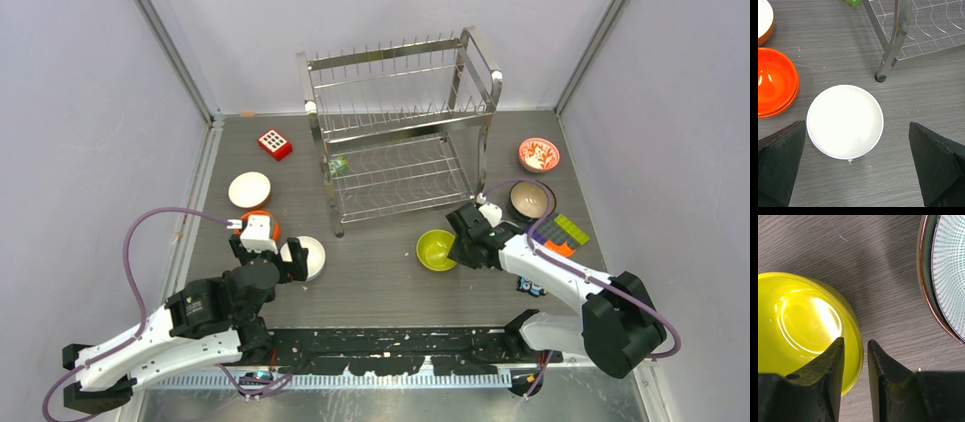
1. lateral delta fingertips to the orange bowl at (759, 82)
left 6.5 inches
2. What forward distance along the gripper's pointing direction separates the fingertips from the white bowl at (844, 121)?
3.3 inches
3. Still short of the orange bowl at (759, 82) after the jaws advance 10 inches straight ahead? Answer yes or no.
no
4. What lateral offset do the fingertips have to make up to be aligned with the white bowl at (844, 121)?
left 0.8 inches
